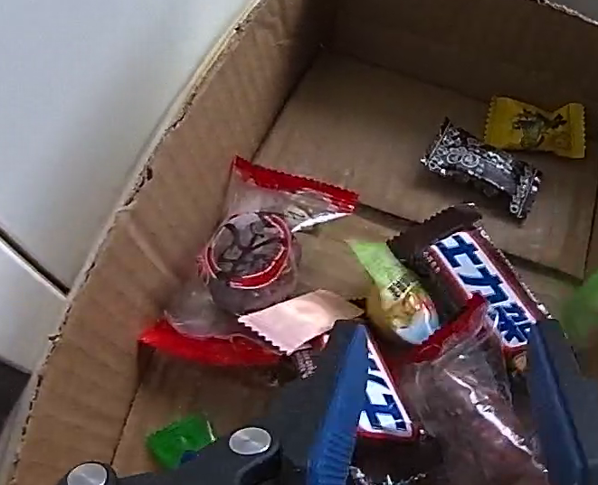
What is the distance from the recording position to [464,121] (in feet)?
0.808

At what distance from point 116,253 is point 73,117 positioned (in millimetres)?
69

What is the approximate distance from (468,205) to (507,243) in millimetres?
23

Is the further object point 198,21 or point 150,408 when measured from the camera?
point 198,21

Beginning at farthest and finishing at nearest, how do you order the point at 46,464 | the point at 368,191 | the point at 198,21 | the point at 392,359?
1. the point at 198,21
2. the point at 368,191
3. the point at 392,359
4. the point at 46,464

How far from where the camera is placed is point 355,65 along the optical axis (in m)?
0.262

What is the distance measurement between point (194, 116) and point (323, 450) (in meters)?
0.137

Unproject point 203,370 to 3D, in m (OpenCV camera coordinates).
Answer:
(-0.037, 0.048, 0.204)

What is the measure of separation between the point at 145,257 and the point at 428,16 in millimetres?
158

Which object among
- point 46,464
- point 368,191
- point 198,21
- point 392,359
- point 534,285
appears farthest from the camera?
point 198,21

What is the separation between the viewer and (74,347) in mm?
161

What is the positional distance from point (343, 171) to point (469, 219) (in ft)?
0.193

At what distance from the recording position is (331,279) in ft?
0.698

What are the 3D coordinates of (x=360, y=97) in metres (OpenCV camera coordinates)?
(0.028, -0.068, 0.255)

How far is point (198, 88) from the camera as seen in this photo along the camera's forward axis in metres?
0.191

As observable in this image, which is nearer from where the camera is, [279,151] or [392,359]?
[392,359]

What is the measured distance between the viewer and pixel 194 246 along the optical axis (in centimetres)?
21.6

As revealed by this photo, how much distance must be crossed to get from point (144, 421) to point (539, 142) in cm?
20.5

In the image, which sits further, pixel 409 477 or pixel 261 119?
pixel 261 119

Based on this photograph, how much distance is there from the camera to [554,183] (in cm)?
22.9

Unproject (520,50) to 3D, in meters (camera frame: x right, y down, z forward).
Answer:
(0.095, -0.085, 0.221)

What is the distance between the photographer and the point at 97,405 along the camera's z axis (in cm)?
17.7

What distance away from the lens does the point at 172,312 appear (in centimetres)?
20.6
